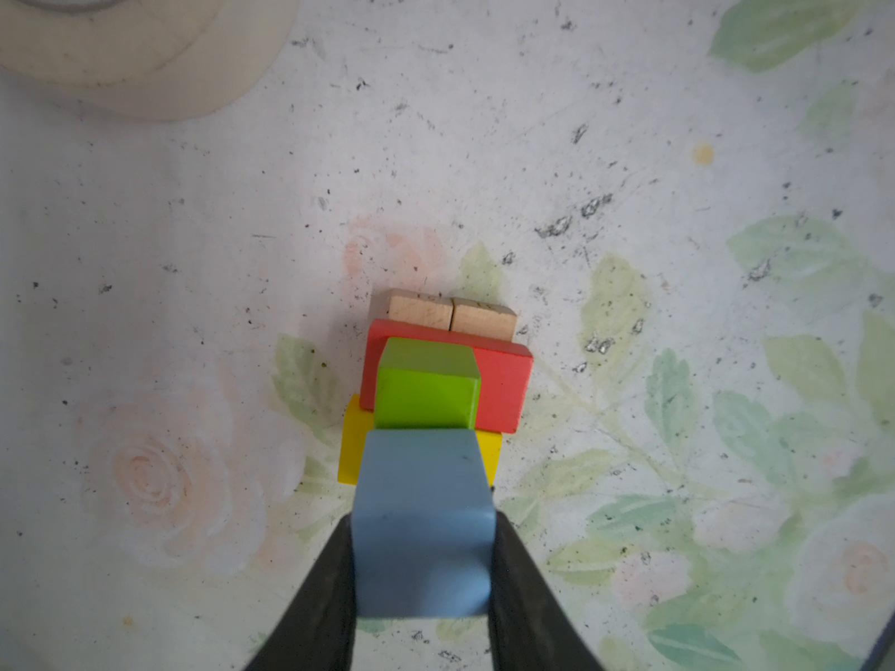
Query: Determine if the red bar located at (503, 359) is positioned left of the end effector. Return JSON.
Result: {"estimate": false}
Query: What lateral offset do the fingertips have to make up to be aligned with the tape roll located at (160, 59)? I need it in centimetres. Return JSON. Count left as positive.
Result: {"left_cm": 7.5}
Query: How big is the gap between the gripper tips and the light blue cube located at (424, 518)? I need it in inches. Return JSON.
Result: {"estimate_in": 0.8}
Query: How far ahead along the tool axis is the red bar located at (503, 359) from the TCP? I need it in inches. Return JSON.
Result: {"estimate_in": 2.1}
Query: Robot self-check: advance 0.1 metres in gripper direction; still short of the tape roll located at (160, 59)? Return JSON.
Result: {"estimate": false}
